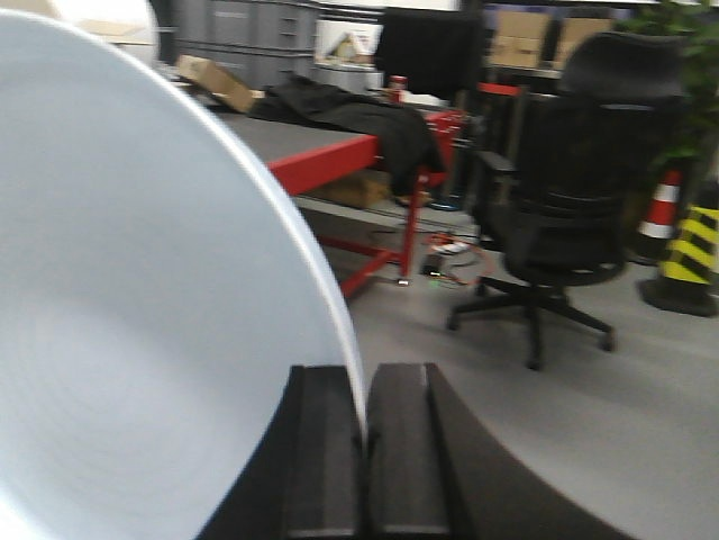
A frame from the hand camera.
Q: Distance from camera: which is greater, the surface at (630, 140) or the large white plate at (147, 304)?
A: the surface at (630, 140)
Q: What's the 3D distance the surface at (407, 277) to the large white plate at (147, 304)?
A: 249.9 centimeters
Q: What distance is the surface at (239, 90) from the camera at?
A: 196.5 centimeters
